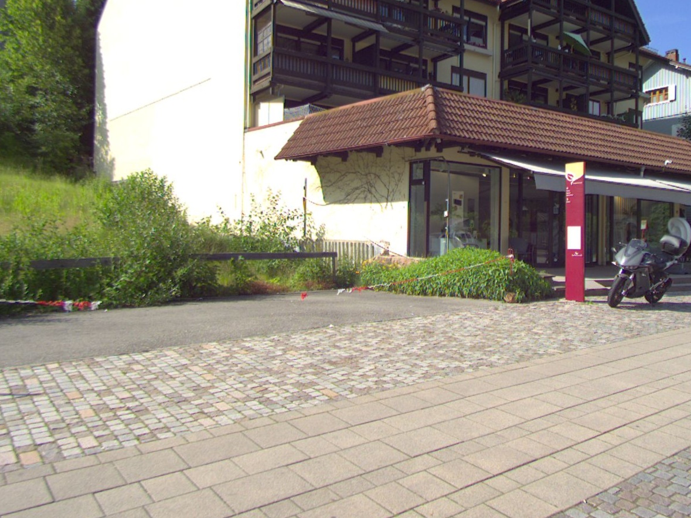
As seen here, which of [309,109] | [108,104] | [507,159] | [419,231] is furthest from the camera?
[108,104]

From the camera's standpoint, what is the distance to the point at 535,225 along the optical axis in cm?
2243

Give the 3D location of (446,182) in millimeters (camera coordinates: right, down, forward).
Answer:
(2957, -2144, 16689)

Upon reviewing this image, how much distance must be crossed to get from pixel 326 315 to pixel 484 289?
353 cm

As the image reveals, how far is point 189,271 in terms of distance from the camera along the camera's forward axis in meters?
11.7

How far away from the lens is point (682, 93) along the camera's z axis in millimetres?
38202

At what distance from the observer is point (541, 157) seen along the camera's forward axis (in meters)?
15.0

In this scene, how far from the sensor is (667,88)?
39.3m

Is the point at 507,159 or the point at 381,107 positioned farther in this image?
the point at 381,107

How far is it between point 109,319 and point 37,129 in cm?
2913

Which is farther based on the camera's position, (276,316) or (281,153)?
(281,153)

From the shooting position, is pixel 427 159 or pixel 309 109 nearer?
pixel 427 159

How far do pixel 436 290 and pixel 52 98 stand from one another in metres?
29.9

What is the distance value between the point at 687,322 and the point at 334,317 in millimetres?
5358

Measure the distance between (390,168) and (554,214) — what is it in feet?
15.6

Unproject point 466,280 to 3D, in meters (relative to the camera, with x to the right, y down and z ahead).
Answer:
(2.34, 0.40, 11.14)

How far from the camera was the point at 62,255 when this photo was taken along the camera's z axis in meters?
11.0

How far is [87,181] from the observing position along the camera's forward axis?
1159 inches

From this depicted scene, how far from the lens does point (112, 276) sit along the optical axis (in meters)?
11.0

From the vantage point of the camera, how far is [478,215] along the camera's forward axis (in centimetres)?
2153

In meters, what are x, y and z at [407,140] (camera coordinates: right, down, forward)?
(1.53, -2.80, 14.16)

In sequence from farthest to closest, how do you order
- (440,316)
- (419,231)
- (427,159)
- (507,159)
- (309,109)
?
(309,109) > (419,231) > (427,159) > (507,159) > (440,316)

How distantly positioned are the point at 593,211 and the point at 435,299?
8.28m
